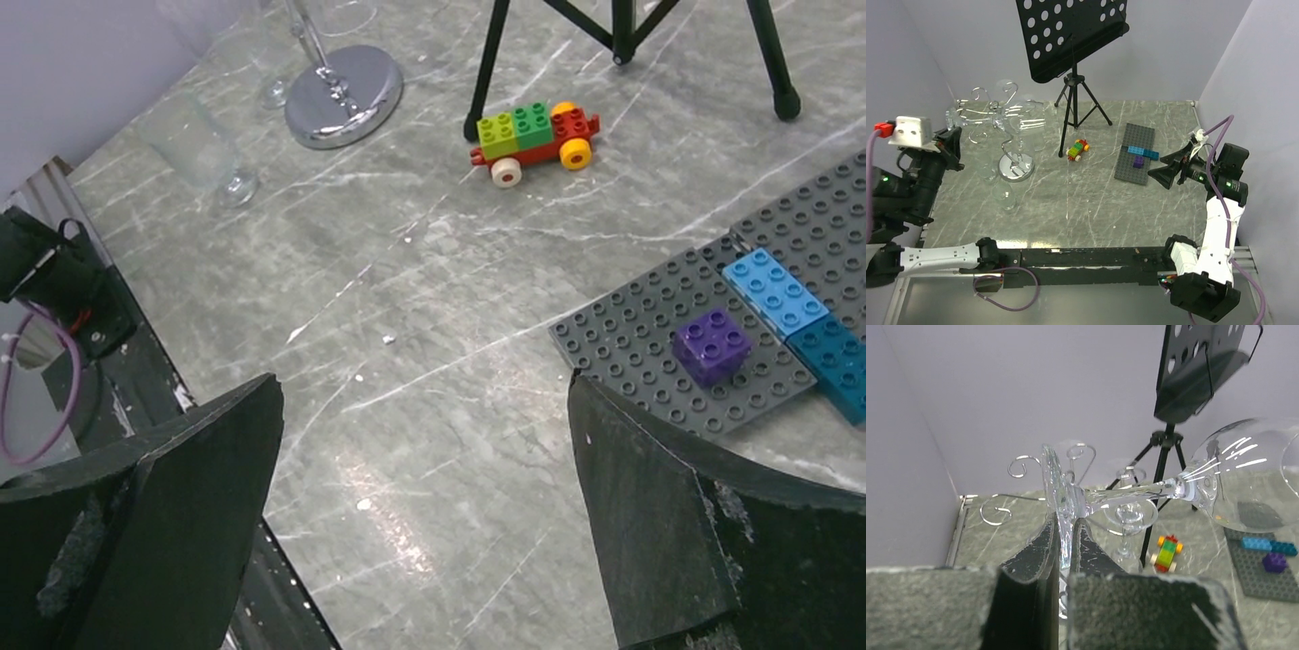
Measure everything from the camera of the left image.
The baseplate seen at [650, 352] lies at roughly 379 millimeters from the camera.
The purple brick seen at [714, 345] is approximately 42 millimeters in width.
The purple brick seen at [714, 345] lies at roughly 329 millimeters from the camera.
The camera is separated from the toy car seen at [534, 136] by 468 millimeters.
